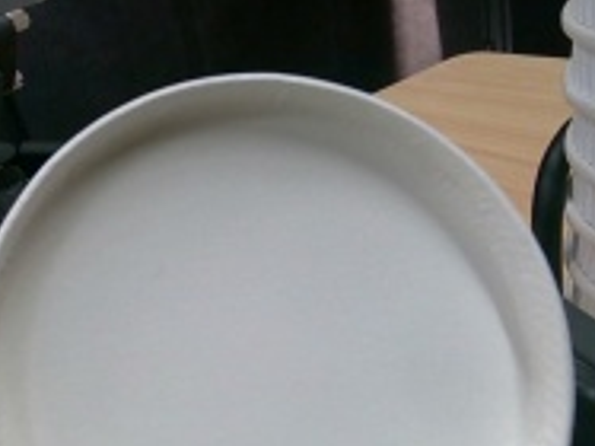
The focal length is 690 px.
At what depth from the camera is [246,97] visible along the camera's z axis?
0.263 feet

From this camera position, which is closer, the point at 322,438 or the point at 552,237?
the point at 322,438

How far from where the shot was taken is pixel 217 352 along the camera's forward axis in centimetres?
7.5

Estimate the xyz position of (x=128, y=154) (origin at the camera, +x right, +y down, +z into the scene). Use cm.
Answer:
(-1.9, -0.8, 7.8)

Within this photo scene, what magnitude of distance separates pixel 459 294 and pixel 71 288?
0.144ft

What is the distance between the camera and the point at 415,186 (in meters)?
0.084

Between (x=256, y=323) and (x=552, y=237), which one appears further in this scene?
(x=552, y=237)

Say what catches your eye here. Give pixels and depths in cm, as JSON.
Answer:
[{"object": "white disc", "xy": [268, 371], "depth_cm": 7.6}]

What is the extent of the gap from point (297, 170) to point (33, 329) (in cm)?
3.5

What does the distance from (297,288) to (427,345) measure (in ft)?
0.052

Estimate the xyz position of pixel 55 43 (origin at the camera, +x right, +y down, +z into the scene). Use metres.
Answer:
(-0.431, -0.322, 1.202)

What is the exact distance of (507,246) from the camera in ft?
0.272

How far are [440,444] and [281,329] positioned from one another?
21 mm

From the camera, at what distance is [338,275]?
80mm

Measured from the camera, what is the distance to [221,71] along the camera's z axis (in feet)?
4.568

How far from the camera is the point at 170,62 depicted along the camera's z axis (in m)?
1.327

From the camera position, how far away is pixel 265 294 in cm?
7.8
